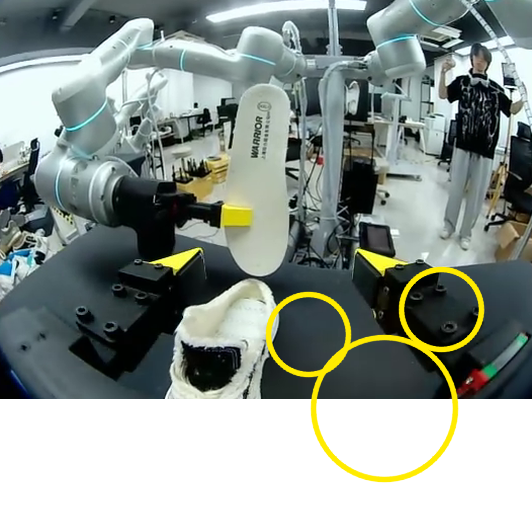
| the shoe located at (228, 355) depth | 122 millimeters |
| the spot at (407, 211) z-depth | 1931 millimeters |
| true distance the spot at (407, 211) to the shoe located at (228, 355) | 2378 millimeters |
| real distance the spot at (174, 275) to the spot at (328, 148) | 951 millimeters |
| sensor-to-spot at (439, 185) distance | 2402 millimeters |
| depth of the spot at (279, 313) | 281 millimeters |
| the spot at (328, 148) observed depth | 934 millimeters |
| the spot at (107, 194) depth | 230 millimeters |
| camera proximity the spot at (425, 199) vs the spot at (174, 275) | The spot at (174, 275) |
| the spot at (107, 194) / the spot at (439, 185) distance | 3522 millimeters |
